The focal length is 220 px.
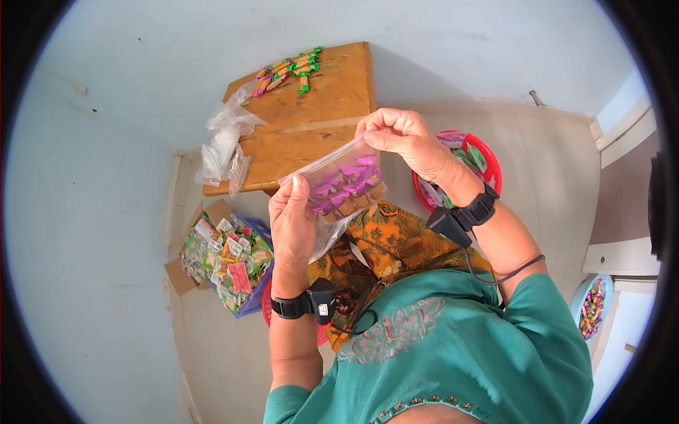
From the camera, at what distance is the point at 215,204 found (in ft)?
3.464

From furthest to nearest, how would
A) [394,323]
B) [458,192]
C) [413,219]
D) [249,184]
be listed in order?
[249,184]
[413,219]
[394,323]
[458,192]

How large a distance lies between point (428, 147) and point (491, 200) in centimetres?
11.5

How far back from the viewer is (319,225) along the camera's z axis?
18.94 inches

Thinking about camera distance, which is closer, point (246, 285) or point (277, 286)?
point (277, 286)

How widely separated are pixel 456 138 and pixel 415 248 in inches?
23.07

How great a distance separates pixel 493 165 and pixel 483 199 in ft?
2.037

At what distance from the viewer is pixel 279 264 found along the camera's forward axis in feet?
0.905

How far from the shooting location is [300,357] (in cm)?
30.1

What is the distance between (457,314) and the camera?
22.7cm

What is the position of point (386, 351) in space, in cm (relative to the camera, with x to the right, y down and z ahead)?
(6.7, 18.6, 22.9)

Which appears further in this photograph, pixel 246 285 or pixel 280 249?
pixel 246 285

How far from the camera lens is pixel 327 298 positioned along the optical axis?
0.287 m

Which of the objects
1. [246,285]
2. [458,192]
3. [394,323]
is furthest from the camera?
[246,285]

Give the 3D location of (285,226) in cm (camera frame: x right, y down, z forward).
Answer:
(-6.0, 2.3, 25.7)

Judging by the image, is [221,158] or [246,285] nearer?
[221,158]

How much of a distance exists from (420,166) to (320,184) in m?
0.132

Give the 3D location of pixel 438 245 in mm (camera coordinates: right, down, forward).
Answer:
(213, 80, 411)

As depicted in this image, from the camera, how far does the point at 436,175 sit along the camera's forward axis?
25.5 cm

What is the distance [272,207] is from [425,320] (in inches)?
9.96

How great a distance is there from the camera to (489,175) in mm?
685

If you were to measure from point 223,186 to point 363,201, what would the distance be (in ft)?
1.582

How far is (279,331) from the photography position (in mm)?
296
